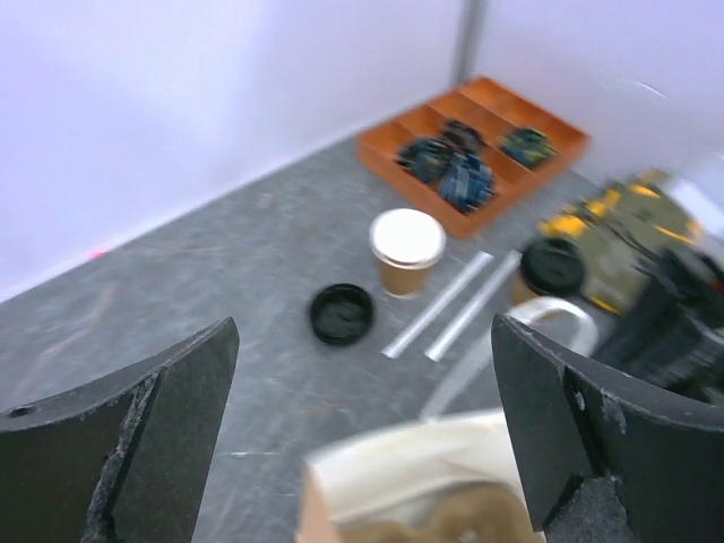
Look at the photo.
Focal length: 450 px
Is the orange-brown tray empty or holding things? Holding some dark bundles
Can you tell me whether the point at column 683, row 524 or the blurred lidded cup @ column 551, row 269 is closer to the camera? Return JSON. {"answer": "point at column 683, row 524"}
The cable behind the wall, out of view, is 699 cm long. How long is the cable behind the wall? The cable behind the wall is 699 cm long.
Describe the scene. A gripper's two dark jaws reach over a grey surface with pale walls behind it. Cups, a round black item, two white sticks and a divided tray of dark bundles are spread out on it. A pale, open-topped container with brown items inside is in the foreground.
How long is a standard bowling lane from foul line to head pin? 60 feet (about 18.3 m)
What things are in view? A divided tray with dark bundles, a white-topped cup, a black-topped cup, a round black item, two white sticks, an olive and yellow item, a black object and a pale container with brown items.
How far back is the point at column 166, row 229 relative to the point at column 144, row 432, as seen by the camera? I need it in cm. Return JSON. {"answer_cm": 61.3}
